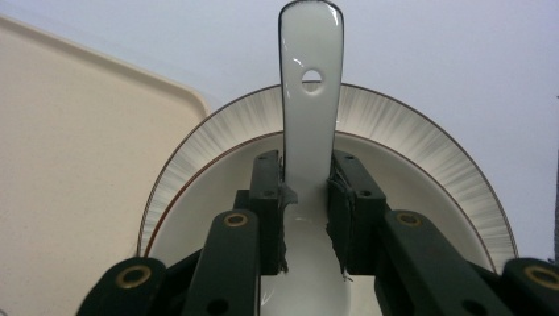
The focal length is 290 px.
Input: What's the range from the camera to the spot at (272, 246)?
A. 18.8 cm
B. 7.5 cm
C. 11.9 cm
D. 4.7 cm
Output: B
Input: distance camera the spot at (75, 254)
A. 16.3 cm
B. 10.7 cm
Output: A
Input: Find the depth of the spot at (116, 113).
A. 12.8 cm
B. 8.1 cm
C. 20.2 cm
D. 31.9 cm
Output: C
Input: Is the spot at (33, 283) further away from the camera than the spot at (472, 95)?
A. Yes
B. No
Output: B
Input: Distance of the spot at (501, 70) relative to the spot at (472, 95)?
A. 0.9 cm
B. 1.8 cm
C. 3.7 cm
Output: C
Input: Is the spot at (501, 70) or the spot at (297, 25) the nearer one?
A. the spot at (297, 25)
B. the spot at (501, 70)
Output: A
